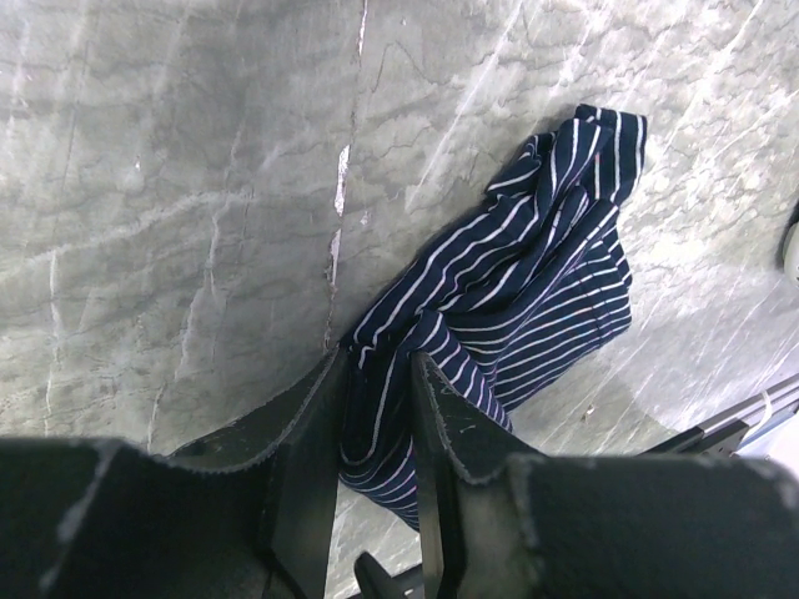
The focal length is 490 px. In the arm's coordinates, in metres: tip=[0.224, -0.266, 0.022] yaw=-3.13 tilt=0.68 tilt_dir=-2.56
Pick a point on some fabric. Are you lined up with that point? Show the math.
Fabric: pixel (517, 292)
Where the gripper would land if lowered straight down: (375, 357)
Gap right in the picture ≈ 0.052 m
Gap up in the picture ≈ 0.010 m
Picture right, in the arm's axes = (cos(yaw), sin(yaw)) = (cos(-3.13), sin(-3.13)) = (-1.000, -0.012)
Picture up, in the arm's axes = (-sin(yaw), cos(yaw)) = (0.012, -1.000)
Move = gap right × picture right + gap up × picture up = 0.052 × (-1.000, -0.012) + 0.010 × (0.012, -1.000) = (-0.052, -0.011) m
New position = tip + move = (0.224, -0.266) + (-0.052, -0.011) = (0.172, -0.277) m
Distance to move = √((-0.052)² + (-0.011)²) = 0.053 m
Lined up (within 0.02 m)? 0.053 ≥ 0.02, so no
